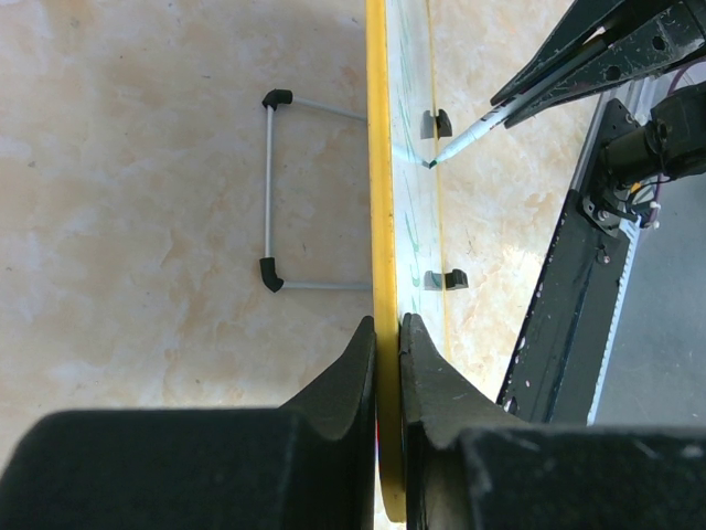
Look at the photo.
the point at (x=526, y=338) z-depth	0.467 m
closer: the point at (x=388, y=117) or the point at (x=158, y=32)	the point at (x=388, y=117)
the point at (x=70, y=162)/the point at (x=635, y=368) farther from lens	the point at (x=635, y=368)
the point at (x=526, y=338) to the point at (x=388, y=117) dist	0.385 m
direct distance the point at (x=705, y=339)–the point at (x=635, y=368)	0.180 m
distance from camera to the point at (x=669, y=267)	0.612 m
